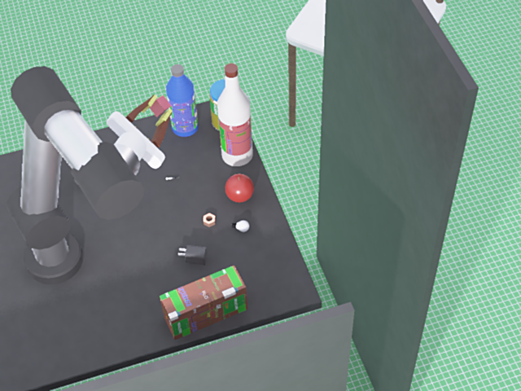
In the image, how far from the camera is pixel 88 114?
3660 millimetres

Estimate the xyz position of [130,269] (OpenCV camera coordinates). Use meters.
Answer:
(-0.293, 0.167, 2.156)

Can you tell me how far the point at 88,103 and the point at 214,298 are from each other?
1883 mm

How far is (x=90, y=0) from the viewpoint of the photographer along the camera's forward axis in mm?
4046

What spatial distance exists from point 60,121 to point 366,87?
761 mm

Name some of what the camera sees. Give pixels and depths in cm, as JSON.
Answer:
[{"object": "box", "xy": [204, 302], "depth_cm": 199.0}]

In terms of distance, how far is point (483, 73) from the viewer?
146.92 inches

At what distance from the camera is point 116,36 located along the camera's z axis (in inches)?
154.01

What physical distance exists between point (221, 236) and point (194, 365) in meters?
0.44

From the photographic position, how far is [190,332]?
2050mm

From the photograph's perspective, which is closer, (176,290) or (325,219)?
(176,290)

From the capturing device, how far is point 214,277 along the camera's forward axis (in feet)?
6.65

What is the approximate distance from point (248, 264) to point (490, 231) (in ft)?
4.59

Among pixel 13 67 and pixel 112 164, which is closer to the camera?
pixel 112 164

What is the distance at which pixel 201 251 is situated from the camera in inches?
84.04

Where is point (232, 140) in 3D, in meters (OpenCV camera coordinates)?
(-0.066, -0.129, 2.247)

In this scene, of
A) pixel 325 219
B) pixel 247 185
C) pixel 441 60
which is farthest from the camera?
pixel 325 219

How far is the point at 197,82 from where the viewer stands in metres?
3.74
